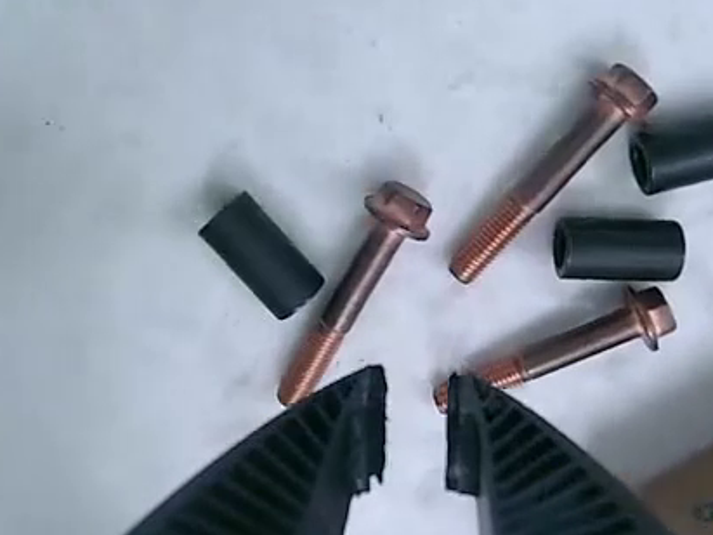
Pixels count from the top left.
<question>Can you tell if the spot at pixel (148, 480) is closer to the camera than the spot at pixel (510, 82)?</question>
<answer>No.</answer>
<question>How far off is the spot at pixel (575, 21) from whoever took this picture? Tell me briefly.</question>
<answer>Roughly 21.1 centimeters.</answer>
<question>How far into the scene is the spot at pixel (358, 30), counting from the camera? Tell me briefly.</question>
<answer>About 21.5 centimeters from the camera.</answer>
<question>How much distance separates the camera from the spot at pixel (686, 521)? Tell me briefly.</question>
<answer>The depth is 21.2 centimeters.</answer>
